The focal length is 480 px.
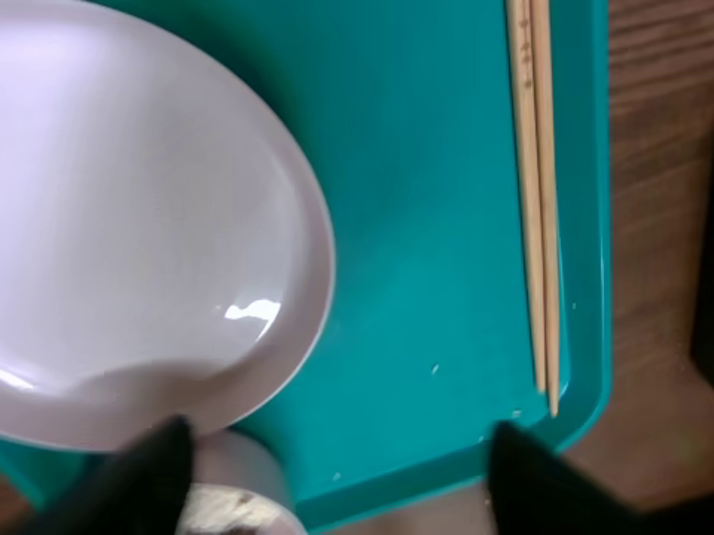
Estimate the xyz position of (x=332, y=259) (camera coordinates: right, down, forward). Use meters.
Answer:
(-0.010, -0.003, 0.197)

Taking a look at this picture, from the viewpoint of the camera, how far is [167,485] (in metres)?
0.080

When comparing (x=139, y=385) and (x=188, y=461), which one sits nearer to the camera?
(x=188, y=461)

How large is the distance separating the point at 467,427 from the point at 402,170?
0.163 m

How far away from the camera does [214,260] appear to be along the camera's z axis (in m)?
0.202

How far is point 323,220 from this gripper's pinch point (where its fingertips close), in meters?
0.112

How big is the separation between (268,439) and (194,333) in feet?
0.267

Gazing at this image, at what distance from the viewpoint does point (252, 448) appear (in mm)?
243

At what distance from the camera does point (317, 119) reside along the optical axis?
0.186 m

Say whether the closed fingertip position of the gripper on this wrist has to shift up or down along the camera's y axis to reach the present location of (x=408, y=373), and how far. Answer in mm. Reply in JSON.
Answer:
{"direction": "down", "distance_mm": 22}

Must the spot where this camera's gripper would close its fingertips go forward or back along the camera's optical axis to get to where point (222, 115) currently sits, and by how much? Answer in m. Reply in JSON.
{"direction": "forward", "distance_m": 0.074}

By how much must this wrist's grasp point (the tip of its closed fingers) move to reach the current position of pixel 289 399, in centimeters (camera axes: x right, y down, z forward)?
(-3.2, 3.4, 15.5)

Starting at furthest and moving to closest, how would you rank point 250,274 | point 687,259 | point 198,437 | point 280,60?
point 687,259, point 198,437, point 250,274, point 280,60

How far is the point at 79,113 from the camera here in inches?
6.33

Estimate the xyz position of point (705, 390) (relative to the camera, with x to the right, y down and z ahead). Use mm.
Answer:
(218, 77, 306)

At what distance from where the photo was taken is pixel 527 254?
0.229 m

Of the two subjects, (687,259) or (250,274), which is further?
(687,259)

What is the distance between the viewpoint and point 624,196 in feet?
0.748

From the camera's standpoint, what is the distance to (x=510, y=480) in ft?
0.274

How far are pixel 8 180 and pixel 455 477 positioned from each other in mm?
268

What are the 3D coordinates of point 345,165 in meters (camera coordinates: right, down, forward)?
(-0.005, -0.041, 0.196)

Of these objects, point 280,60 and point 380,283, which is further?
point 380,283

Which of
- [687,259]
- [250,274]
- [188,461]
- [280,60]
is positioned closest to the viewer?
[188,461]

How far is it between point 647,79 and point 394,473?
24.1cm

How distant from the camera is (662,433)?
0.320 meters

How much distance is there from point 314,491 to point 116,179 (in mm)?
211

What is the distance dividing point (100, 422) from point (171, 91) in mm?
149
